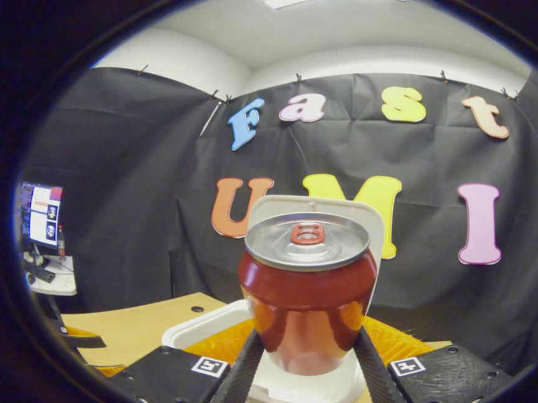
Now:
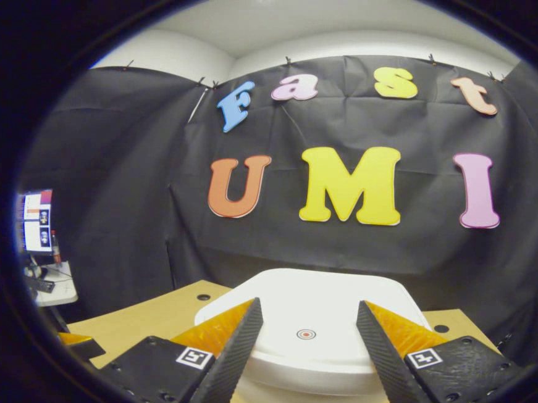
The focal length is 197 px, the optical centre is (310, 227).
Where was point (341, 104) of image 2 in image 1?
[347, 128]
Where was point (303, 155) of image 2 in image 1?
[304, 182]
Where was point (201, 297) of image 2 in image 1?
[194, 309]
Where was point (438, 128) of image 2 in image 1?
[444, 156]
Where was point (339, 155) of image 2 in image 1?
[339, 184]
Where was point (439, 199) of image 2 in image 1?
[438, 233]
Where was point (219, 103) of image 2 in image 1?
[230, 120]
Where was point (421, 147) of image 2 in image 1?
[425, 176]
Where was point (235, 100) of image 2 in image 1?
[244, 117]
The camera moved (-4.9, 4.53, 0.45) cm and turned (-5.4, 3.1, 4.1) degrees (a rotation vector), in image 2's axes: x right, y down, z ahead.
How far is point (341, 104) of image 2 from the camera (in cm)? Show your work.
Same point in image 1: (347, 128)
Lens distortion: too large to triangulate
Depth ≈ 64.8 cm
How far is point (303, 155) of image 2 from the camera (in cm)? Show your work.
Same point in image 1: (304, 182)
Lens distortion: too large to triangulate
Depth ≈ 69.0 cm
